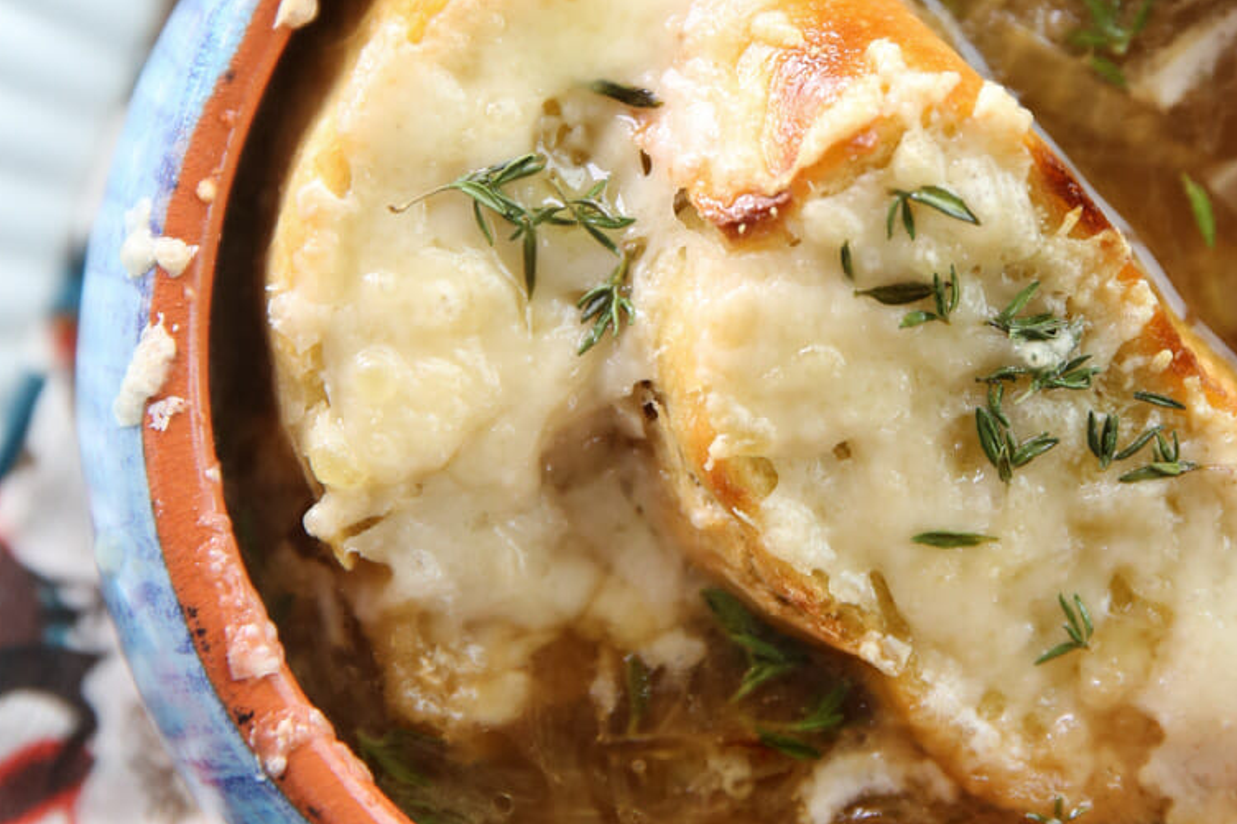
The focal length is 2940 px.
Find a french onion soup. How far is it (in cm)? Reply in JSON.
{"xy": [844, 339], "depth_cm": 24.3}
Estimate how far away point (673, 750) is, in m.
0.256
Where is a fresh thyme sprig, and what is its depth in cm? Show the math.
Position in the image: (533, 217)
Edge pixels: (395, 204), (632, 222)
Apparent span = sqrt((632 - 395)^2 + (222 - 204)^2) = 238 px
Real span: about 2.0 cm
Depth = focal length * real span / apparent span = 2940 * 2.0 / 238 = 24.7 cm
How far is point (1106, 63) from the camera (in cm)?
26.8
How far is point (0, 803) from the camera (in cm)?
30.1
